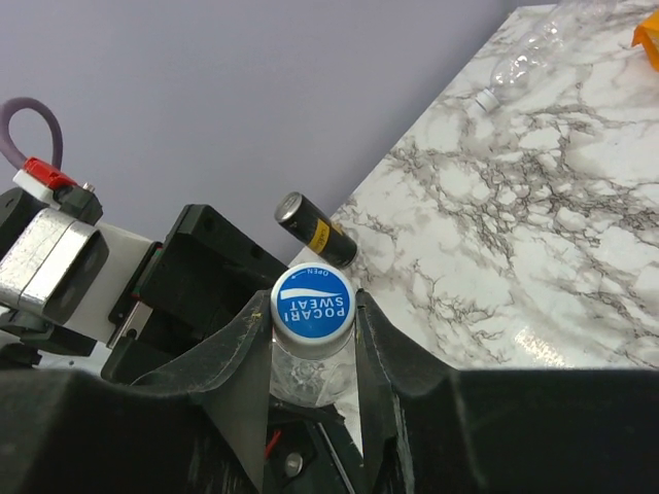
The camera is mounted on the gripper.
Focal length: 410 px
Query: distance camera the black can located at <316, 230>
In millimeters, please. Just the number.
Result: 605
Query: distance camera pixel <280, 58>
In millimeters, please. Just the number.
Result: 652
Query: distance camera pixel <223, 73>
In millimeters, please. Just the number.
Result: 628
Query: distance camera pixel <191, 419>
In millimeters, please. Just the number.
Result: 60
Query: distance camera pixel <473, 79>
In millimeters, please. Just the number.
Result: 713
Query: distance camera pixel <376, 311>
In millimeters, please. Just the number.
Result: 122
